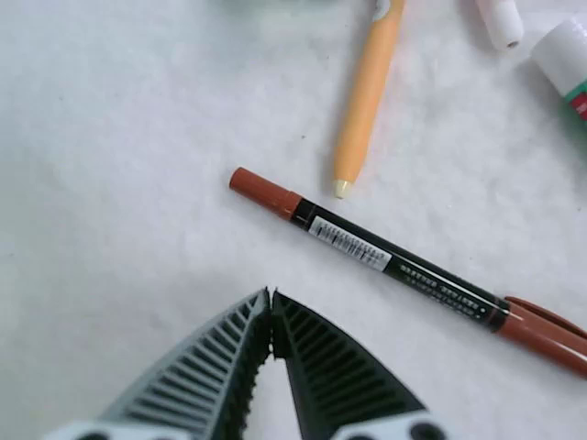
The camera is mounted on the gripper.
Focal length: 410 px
[request] Does the point at (178, 71) fall at a range of less than 9 centimetres from the camera?
[reply] nope
[request] What distance is there between the point at (144, 130) and the point at (457, 79)? Round it.
[reply] 13 centimetres
[request] What's the distance from my viewpoint to the point at (144, 130)? Round it.
[reply] 17 centimetres
[request] Depth estimate for the point at (457, 79), please. Round it.
[reply] 17 centimetres
[request] Depth to the point at (296, 28), please. Round it.
[reply] 18 centimetres
[request] From this vantage point, how far off is the point at (472, 225)? Round it.
[reply] 16 centimetres
